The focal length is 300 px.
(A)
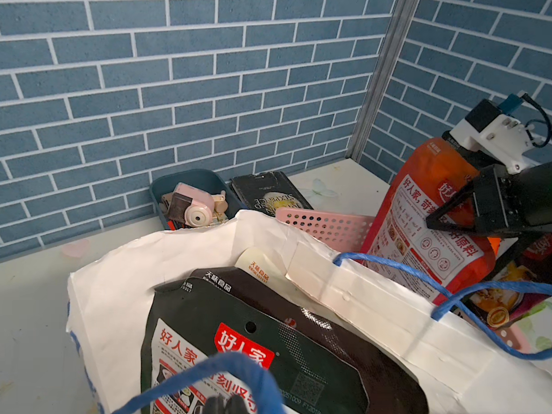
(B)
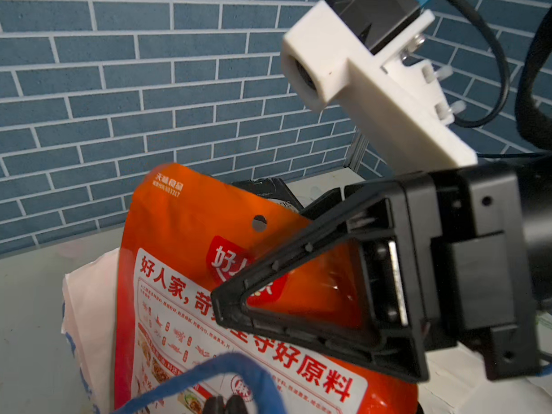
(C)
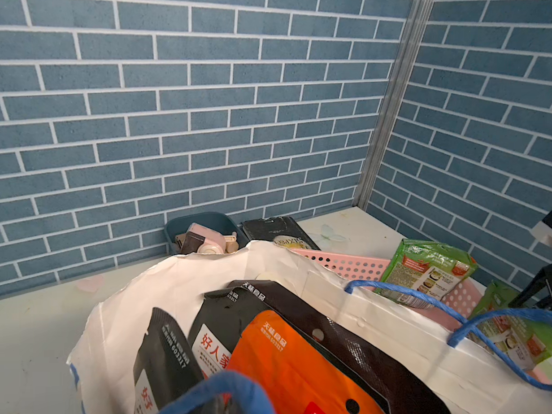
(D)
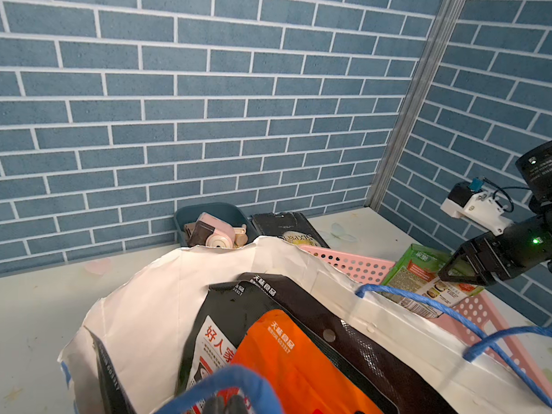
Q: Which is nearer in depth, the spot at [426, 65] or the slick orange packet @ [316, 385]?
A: the slick orange packet @ [316, 385]
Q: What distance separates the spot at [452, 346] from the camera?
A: 24.0 cm
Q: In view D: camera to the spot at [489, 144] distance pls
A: 78.3 cm
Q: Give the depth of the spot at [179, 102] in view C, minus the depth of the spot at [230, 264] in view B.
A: 41.1 cm
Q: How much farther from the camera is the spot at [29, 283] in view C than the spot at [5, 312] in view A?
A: 10.4 cm
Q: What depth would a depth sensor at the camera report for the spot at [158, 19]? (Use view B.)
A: 47.8 cm
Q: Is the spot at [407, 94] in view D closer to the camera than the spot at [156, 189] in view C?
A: no
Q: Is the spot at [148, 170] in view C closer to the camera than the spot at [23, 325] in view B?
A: no
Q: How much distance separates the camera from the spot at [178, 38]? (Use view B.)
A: 51.2 cm
